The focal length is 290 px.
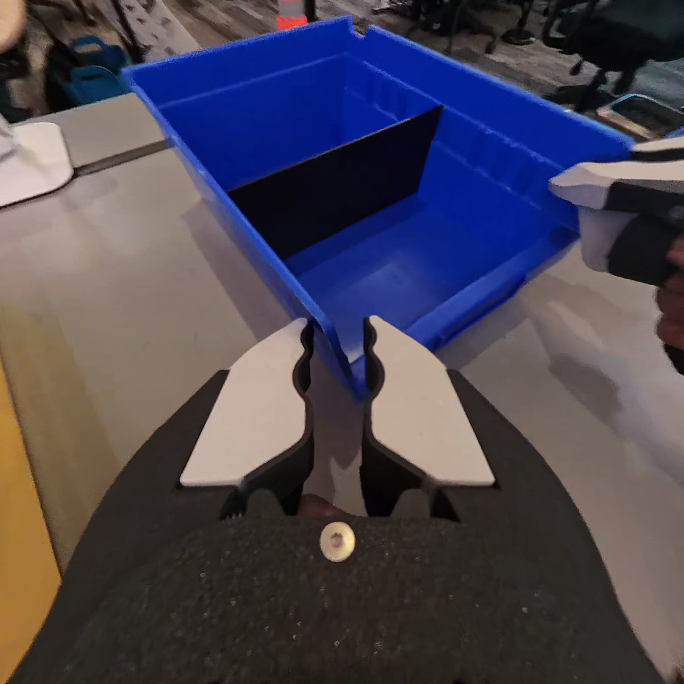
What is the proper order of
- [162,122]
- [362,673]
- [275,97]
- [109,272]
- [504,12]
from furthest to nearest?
[504,12]
[275,97]
[109,272]
[162,122]
[362,673]

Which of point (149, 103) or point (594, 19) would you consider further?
point (594, 19)

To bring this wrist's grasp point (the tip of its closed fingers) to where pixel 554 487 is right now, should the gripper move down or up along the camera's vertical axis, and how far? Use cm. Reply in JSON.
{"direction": "down", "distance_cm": 4.1}

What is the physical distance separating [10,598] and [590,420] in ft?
1.089

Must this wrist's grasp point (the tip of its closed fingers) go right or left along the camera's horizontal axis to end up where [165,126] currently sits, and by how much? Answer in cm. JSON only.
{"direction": "left", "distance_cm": 10.9}

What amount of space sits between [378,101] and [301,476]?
348 millimetres

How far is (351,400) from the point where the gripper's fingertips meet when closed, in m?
0.074

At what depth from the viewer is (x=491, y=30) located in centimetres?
214.4

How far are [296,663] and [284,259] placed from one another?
25.1 cm

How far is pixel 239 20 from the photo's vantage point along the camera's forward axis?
2524 millimetres

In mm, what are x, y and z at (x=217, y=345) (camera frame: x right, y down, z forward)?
(-95, 3, 219)

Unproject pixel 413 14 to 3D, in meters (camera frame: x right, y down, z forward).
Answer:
(0.608, -2.784, 2.442)

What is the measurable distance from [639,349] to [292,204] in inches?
11.12

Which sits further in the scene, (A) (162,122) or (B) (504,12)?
(B) (504,12)

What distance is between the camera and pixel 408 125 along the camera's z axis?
0.228 metres

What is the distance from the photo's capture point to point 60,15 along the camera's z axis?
2.561 meters

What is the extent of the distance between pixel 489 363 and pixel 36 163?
52.3 centimetres

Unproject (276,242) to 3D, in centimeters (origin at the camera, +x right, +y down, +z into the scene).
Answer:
(-5.4, -8.2, 23.5)

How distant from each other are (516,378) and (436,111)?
22.1cm

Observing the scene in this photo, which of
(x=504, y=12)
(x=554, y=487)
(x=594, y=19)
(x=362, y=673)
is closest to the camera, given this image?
(x=362, y=673)

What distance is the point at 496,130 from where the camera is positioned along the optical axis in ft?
0.696

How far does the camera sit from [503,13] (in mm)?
2494

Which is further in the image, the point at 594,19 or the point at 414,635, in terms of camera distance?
the point at 594,19

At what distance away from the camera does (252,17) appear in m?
2.569

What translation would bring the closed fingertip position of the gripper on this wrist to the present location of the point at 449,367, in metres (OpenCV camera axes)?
(0.079, 0.028, 0.066)

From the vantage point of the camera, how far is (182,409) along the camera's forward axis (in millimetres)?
79

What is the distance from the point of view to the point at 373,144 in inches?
8.72
